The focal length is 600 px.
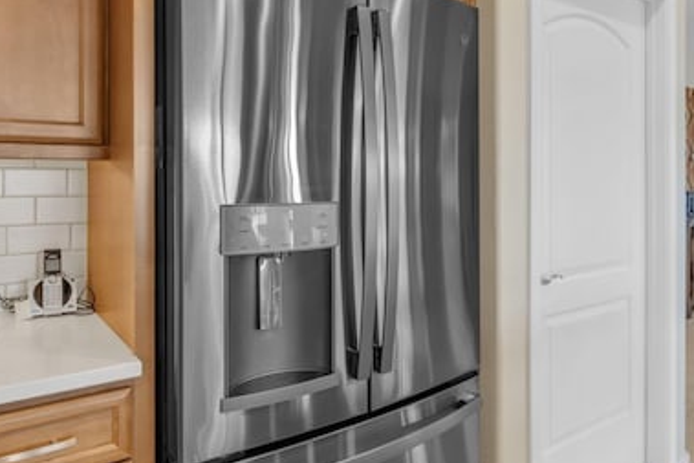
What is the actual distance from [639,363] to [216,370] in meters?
2.05

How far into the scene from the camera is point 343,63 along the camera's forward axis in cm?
139

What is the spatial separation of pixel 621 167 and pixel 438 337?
130 centimetres

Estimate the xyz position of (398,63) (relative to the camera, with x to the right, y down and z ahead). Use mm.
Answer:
(131, -428, 1489)

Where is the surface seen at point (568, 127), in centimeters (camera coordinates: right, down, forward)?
(83, -39, 218)

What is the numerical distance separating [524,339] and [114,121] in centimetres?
138

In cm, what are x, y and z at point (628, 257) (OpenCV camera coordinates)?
(119, 10, 250)

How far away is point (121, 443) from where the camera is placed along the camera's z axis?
128 centimetres

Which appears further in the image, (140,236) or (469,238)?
(469,238)

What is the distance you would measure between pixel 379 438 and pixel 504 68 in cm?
112

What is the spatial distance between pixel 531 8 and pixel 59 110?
4.61 ft

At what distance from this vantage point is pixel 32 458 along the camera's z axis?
1187 mm

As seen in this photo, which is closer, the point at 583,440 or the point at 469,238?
the point at 469,238

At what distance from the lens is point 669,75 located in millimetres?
2434

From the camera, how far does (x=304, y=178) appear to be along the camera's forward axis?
135cm

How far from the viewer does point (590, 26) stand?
2243 mm

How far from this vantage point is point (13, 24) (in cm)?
136

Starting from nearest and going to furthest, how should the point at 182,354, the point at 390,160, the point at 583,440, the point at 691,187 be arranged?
the point at 182,354 < the point at 390,160 < the point at 583,440 < the point at 691,187

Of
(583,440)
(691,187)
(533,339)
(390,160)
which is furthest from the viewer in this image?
(691,187)

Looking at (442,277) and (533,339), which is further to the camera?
(533,339)

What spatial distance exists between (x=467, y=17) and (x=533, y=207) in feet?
2.14

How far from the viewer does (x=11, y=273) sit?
67.2 inches

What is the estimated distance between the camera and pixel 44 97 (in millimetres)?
1417
